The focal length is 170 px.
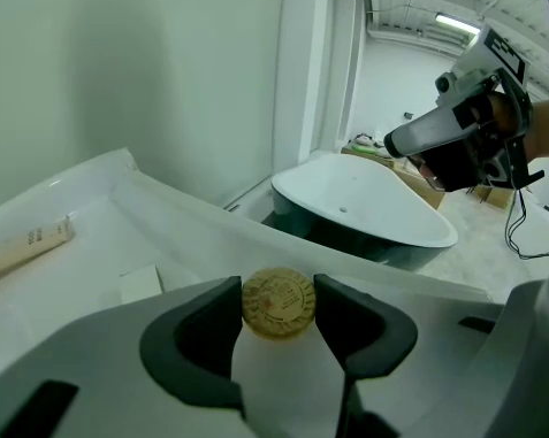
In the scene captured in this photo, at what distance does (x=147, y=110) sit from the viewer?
317 mm

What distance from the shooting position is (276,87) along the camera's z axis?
730 millimetres

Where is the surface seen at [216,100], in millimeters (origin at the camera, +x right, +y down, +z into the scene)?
(-198, -396, 488)

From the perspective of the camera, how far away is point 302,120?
783 millimetres

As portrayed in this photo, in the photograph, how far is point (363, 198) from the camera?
1.179m

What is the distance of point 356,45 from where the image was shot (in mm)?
1447

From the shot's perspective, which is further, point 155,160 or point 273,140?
point 273,140

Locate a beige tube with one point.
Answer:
(10, 254)

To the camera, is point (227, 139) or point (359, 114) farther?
point (359, 114)

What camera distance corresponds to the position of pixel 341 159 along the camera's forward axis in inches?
50.19

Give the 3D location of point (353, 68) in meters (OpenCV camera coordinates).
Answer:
(1.062, -1.941, 1.645)

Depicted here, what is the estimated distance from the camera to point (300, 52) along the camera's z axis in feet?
1.928

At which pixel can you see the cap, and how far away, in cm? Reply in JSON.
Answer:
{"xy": [276, 302], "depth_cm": 9.8}

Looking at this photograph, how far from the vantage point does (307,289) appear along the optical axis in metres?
0.097

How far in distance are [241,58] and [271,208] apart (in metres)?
0.643

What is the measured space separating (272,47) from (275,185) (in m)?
0.681

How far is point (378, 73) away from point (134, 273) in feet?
14.146

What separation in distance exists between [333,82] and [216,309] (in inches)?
73.74
